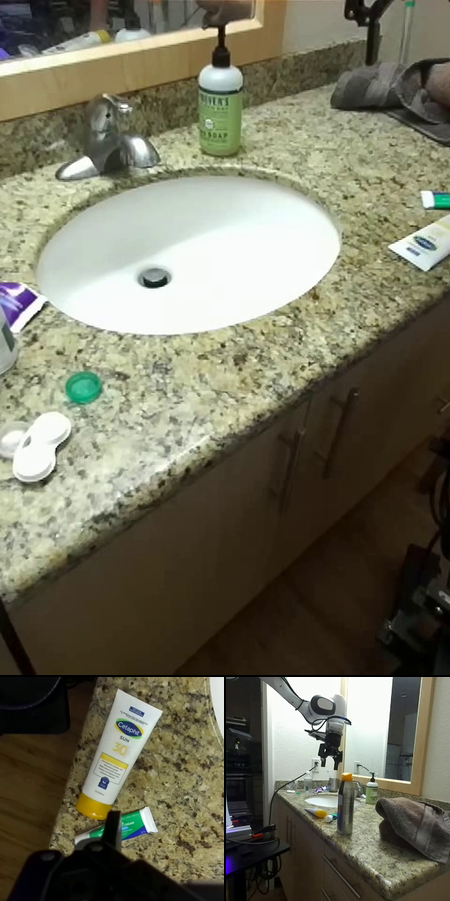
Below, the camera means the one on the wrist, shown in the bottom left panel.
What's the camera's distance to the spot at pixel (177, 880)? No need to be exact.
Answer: 41 centimeters
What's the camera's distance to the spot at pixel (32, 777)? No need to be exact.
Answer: 145 centimeters
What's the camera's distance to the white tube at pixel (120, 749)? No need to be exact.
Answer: 34 centimeters
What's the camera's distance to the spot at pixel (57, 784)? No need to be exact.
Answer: 143 centimeters
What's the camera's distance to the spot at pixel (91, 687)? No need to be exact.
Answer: 120 centimeters
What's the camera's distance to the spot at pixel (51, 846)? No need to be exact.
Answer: 45 centimeters
